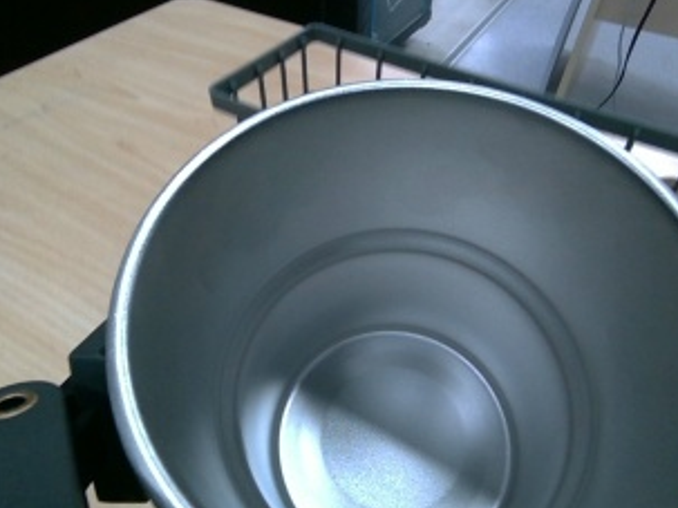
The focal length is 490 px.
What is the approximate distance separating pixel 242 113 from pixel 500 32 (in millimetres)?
2102

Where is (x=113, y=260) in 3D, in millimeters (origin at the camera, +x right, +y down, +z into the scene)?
(-136, 4, 298)

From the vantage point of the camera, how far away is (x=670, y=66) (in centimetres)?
189.2

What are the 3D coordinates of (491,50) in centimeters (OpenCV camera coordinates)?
(60.1, -80.3, 189.3)

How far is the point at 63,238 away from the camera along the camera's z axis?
31.0 cm

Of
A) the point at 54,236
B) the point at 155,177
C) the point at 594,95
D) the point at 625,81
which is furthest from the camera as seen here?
the point at 625,81

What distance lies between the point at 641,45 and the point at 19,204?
2394 mm

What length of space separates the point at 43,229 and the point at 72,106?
150 millimetres

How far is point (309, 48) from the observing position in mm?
489

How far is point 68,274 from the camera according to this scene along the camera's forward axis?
0.29 meters

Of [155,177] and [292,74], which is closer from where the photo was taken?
[155,177]

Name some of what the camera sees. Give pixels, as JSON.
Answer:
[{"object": "shiny metal cup", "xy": [421, 347]}]

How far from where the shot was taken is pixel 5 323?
26.8cm

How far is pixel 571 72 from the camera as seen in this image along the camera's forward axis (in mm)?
1527

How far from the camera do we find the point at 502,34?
1994 mm

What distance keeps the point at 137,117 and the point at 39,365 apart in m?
0.23

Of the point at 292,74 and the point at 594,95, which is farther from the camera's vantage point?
the point at 594,95

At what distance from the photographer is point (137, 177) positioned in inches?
13.79
